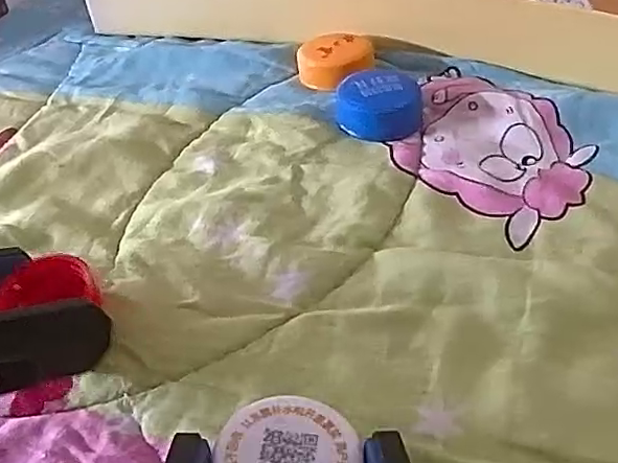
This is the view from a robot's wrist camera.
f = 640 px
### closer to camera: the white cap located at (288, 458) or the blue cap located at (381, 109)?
white cap

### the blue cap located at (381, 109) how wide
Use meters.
0.03

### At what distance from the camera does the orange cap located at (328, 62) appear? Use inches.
9

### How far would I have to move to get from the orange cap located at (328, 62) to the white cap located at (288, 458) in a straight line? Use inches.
6

